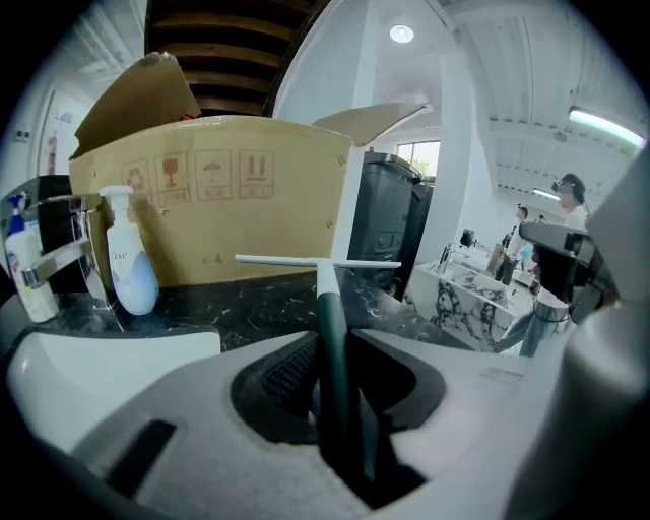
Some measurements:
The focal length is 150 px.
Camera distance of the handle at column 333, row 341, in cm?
about 9.8 cm
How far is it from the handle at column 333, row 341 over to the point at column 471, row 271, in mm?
about 1049 mm
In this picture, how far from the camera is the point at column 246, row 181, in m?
about 0.189 m
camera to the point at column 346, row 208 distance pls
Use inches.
about 23.1 in
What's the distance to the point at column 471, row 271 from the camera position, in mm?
about 717 mm
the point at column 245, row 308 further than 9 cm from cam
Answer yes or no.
yes
